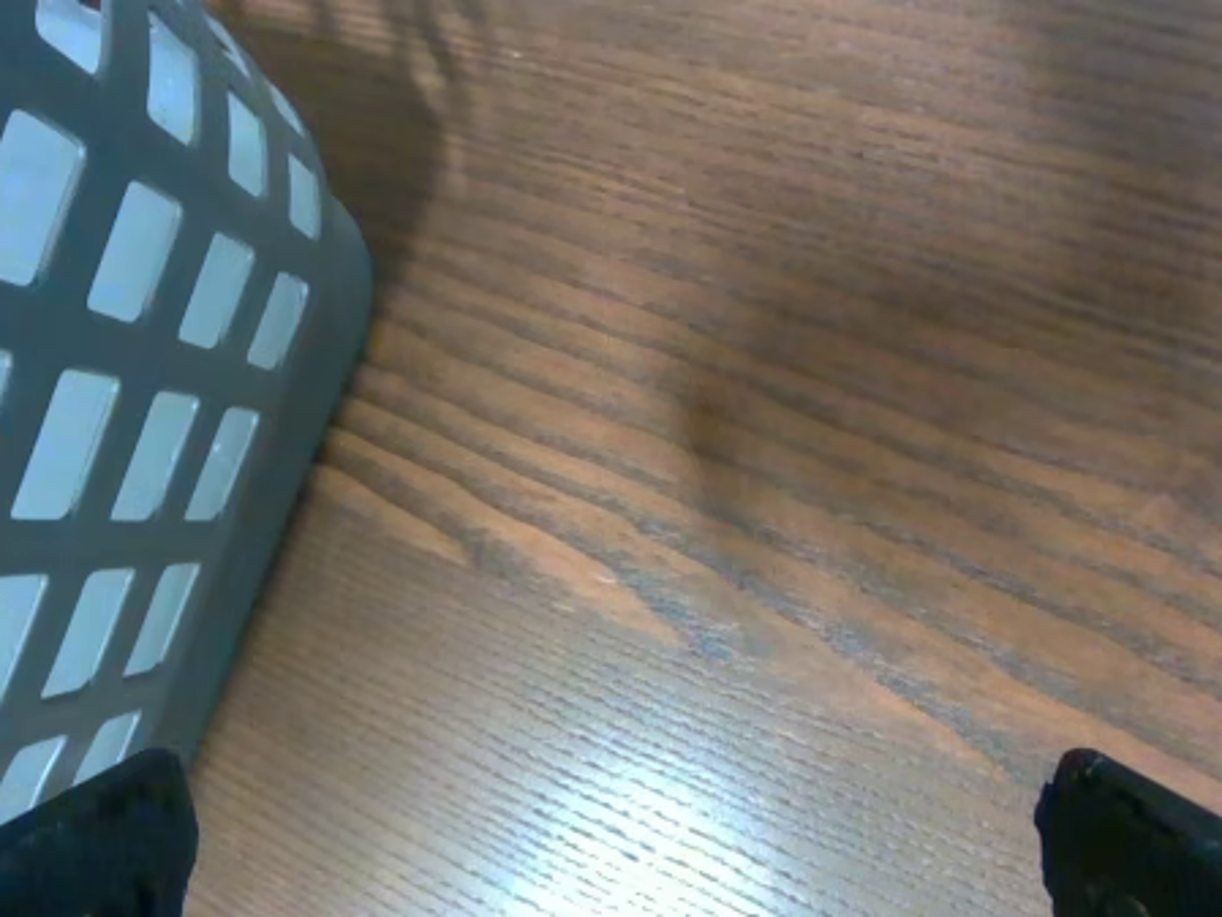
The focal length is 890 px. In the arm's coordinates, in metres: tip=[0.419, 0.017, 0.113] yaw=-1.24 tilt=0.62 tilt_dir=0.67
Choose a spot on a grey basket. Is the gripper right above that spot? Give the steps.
Grey basket: at (53, 273)
Where the gripper would land: (714, 694)
Offset right in the image ~ -0.080 m
Offset up in the image ~ 0.066 m
Image right, in the arm's axes = (cos(yaw), sin(yaw)) = (cos(-1.24), sin(-1.24)) = (0.325, -0.946)
Image up, in the arm's axes = (-sin(yaw), cos(yaw)) = (0.946, 0.325)
Move = offset right * image right + offset up * image up = -0.080 * (0.325, -0.946) + 0.066 * (0.946, 0.325) = (0.036, 0.097) m
New position = tip + move = (0.419, 0.017) + (0.036, 0.097) = (0.455, 0.114) m
Distance to move = sqrt(0.036**2 + 0.097**2) = 0.103 m
Lined up (within 0.02 m)? 0.103 >= 0.02, so no
